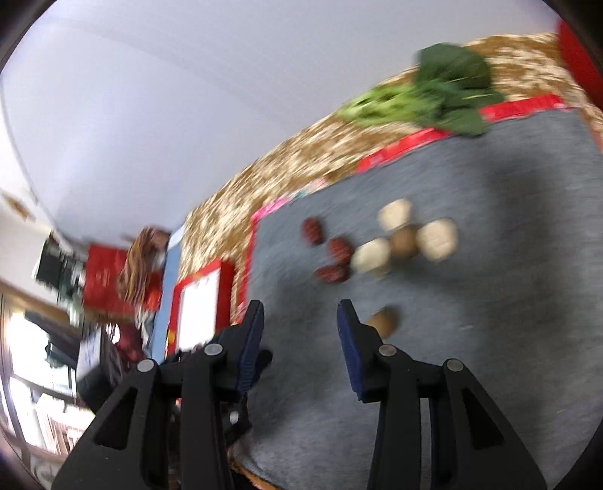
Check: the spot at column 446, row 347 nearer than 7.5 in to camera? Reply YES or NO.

YES

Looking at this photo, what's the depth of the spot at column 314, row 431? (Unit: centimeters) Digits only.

16.3

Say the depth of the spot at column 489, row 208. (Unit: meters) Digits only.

0.122

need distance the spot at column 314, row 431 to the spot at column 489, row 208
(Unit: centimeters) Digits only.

23.2

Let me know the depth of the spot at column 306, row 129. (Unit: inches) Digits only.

12.5

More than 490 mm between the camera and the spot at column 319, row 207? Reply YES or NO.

NO

